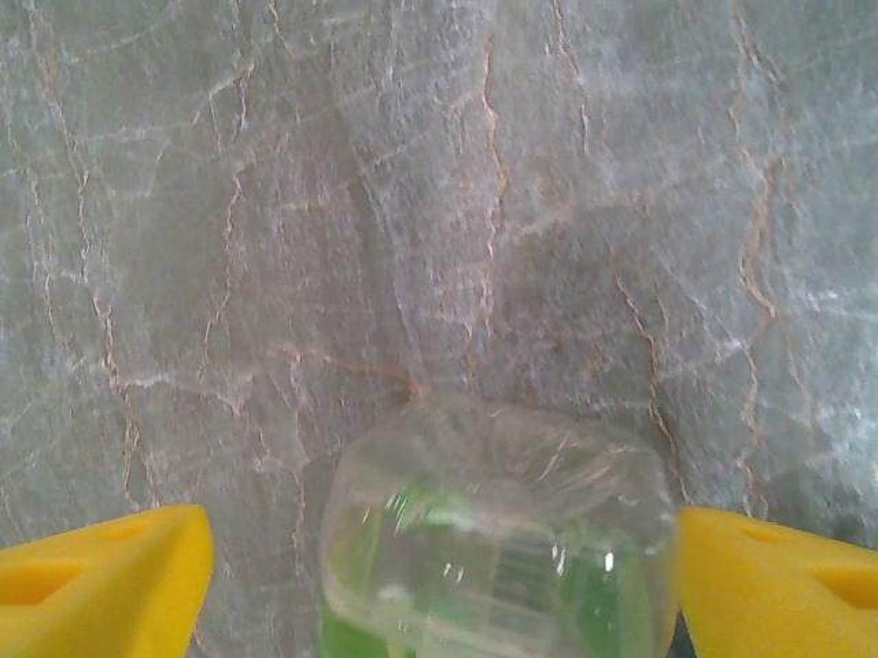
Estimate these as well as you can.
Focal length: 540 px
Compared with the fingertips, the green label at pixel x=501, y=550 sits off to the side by 1.1 centimeters right.
